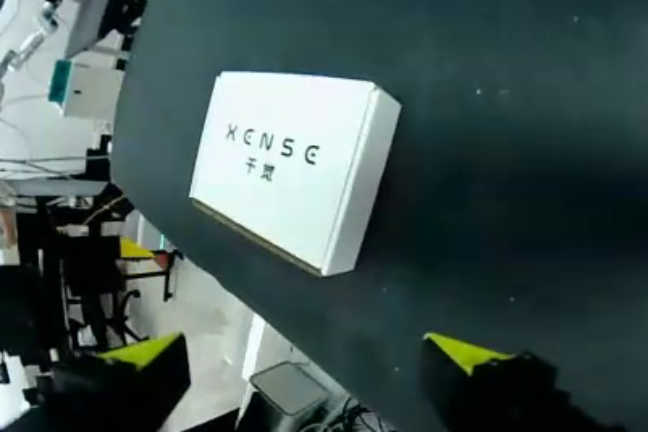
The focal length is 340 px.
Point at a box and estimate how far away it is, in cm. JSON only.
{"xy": [293, 165], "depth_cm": 28.0}
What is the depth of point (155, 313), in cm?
224.6
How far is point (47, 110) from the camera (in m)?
2.213
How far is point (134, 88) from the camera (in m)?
0.635
